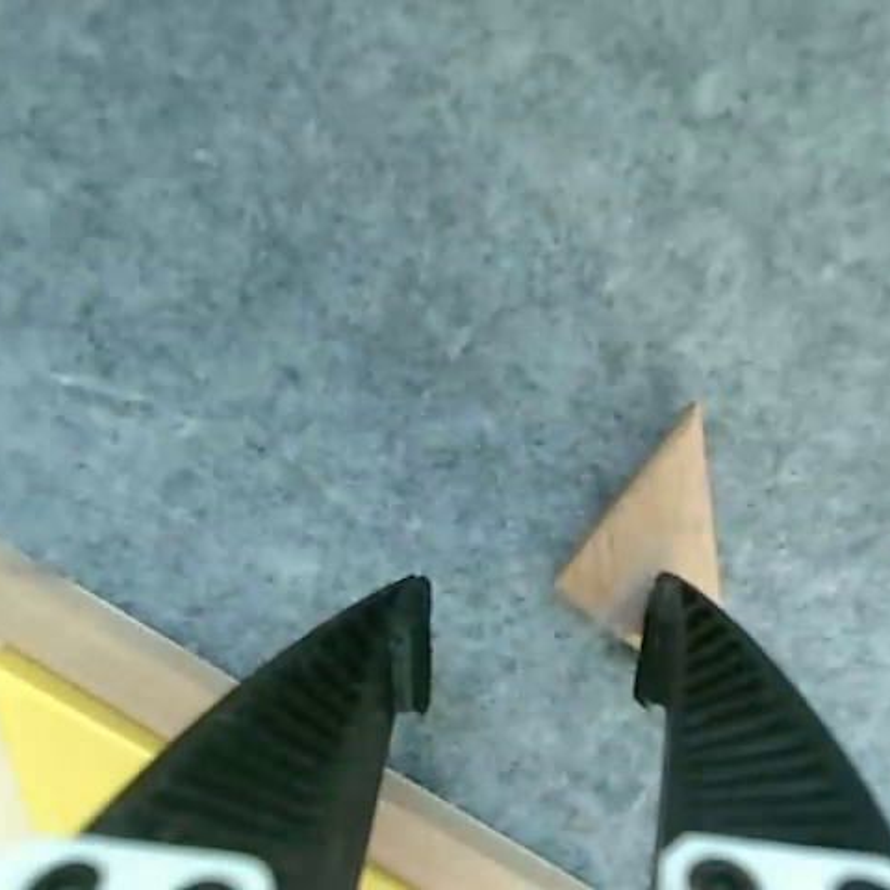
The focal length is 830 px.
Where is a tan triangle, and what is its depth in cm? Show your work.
Location: (649, 531)
Edge pixels: (620, 493), (719, 569)
Span in pixels = sqrt((719 - 620)**2 + (569 - 493)**2) = 125 px
Actual span ~ 1.9 cm
Depth = focal length * actual span / span in pixels = 830 * 1.9 / 125 = 12.6 cm
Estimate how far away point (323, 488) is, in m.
0.13
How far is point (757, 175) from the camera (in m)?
0.12
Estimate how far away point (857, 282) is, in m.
0.13
